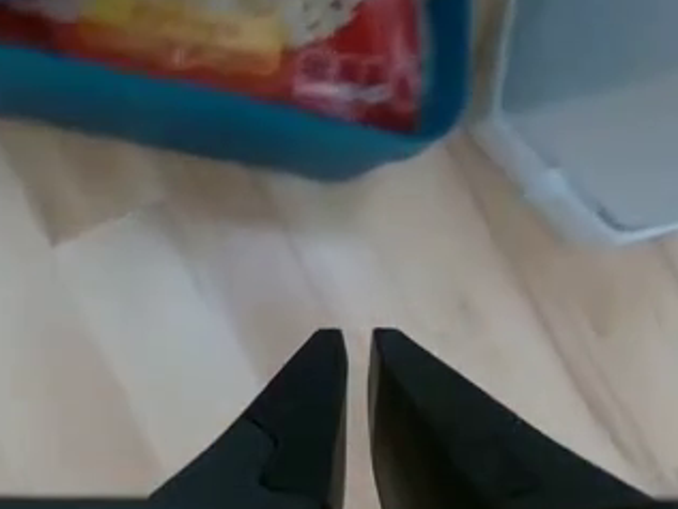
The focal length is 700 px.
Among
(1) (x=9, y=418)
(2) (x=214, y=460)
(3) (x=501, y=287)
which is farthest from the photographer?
(3) (x=501, y=287)

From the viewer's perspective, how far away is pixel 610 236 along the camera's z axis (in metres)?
0.281

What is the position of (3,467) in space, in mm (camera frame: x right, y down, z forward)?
(-104, 66, 208)

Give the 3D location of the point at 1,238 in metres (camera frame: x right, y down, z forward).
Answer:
(-0.114, -0.005, 0.226)

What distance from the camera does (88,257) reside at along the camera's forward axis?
0.765 ft

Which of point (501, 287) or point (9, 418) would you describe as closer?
point (9, 418)

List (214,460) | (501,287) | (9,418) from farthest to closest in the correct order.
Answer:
1. (501,287)
2. (9,418)
3. (214,460)

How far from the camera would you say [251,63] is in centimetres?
22.9

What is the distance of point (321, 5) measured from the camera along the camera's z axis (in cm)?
23.6

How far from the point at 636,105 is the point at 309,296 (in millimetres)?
123

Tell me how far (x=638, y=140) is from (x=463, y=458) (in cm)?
18.7

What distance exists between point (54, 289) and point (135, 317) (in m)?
0.028

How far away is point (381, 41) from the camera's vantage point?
0.241m

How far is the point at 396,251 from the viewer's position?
0.267m

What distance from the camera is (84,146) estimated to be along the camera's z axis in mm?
244

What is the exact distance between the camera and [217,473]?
0.060 m

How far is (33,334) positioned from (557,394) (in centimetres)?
18.9

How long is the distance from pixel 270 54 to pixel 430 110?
0.189 ft

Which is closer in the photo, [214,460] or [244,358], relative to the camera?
[214,460]

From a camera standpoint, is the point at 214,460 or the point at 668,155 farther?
the point at 668,155

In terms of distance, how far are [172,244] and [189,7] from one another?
0.081 m

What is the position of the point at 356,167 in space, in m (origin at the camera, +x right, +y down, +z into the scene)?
(0.006, -0.031, 0.247)

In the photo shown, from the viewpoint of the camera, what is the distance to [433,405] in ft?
0.253
